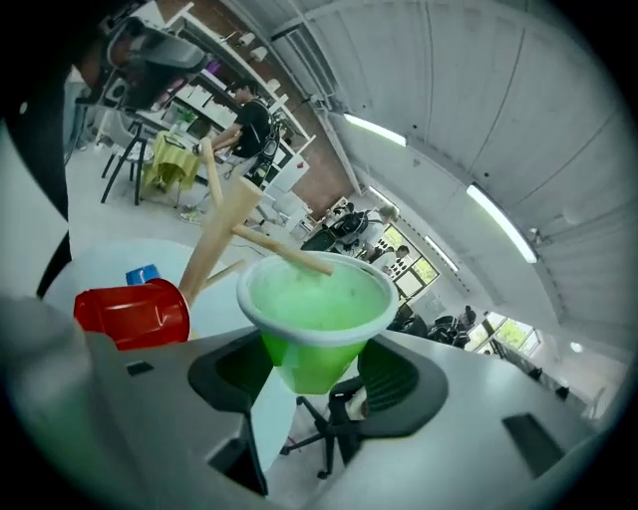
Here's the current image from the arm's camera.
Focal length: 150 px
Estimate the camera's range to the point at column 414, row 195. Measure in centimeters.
327.3
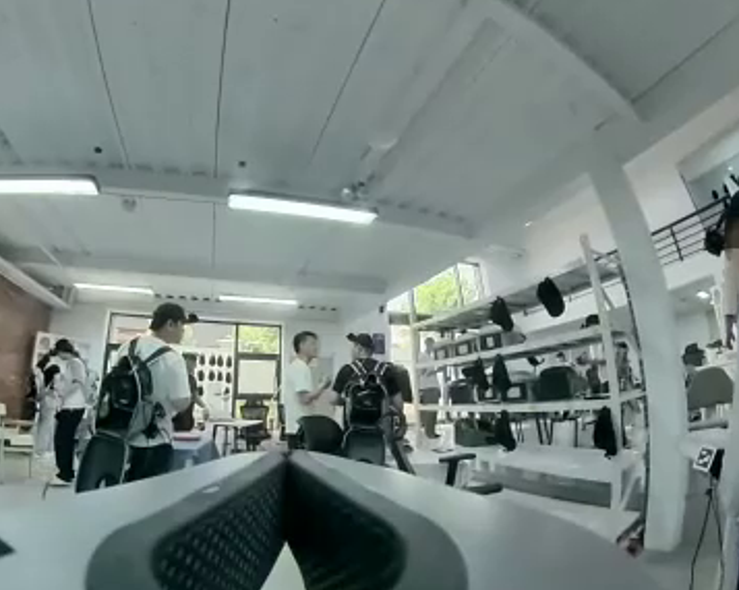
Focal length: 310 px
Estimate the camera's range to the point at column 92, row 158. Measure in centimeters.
181.0
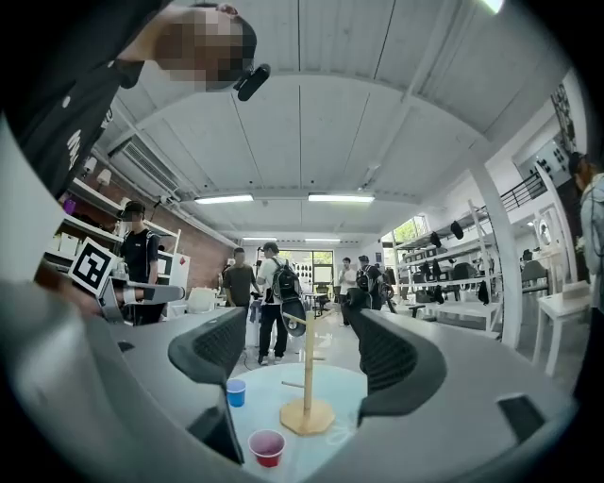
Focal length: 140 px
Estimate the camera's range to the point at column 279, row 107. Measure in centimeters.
129.1
